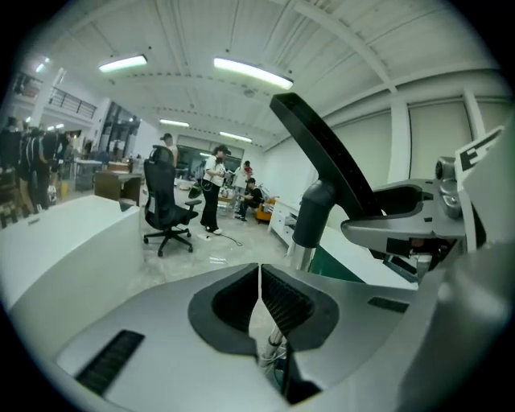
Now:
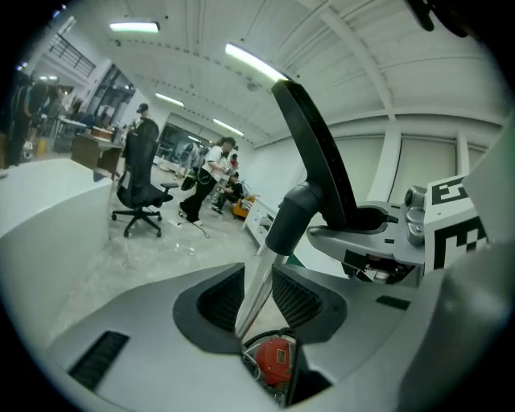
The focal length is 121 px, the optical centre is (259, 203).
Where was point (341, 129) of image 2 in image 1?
[346, 113]
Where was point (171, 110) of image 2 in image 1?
[179, 132]
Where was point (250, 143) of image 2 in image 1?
[259, 147]
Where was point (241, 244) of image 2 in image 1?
[270, 246]
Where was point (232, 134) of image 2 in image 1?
[240, 142]
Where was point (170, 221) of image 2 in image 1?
[200, 236]
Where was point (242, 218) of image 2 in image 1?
[266, 221]
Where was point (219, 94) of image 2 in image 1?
[219, 108]
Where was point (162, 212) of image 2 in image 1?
[191, 228]
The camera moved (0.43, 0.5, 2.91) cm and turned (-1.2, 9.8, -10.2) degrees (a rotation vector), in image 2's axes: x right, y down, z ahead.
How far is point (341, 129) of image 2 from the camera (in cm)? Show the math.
In image 1: (346, 113)
Lens distortion: too large to triangulate
Estimated depth ≈ 183.0 cm
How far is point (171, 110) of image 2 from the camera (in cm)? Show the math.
In image 1: (179, 132)
Lens distortion: too large to triangulate
Estimated depth ≈ 362.3 cm
